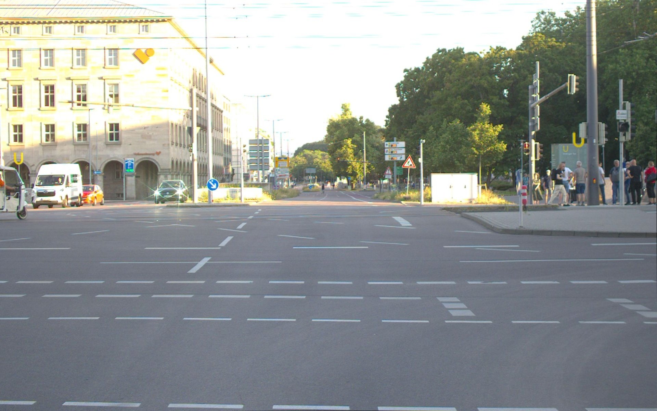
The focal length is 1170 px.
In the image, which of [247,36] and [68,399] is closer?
[68,399]

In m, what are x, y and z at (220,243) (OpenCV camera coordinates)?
(-2.19, 0.87, 24.35)

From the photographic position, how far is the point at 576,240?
946 inches

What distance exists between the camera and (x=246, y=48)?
127 ft

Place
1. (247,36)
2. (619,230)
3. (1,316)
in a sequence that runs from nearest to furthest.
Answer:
(1,316) → (619,230) → (247,36)

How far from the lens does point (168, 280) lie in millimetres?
16805

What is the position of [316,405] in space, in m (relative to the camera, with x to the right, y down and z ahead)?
(-0.07, 1.40, 8.08)

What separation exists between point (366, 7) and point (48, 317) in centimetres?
2484

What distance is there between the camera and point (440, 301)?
14.4 metres

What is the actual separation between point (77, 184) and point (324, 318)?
2371 inches

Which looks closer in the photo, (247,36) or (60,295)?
(60,295)

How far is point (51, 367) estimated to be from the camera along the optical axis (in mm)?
9396

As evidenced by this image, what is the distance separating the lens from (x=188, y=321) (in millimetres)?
12250

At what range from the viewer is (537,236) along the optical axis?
2532 cm

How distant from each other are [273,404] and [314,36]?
2865 centimetres

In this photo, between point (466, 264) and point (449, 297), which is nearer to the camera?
point (449, 297)

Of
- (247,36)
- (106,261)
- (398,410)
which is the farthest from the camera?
(247,36)

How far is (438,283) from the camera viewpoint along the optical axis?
54.1 ft

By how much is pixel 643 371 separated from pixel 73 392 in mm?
4569

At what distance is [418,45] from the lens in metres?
39.2

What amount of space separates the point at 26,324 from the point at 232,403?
454 centimetres

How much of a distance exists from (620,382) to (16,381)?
4.60 meters

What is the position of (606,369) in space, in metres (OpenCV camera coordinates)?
(2.32, 1.38, 9.70)
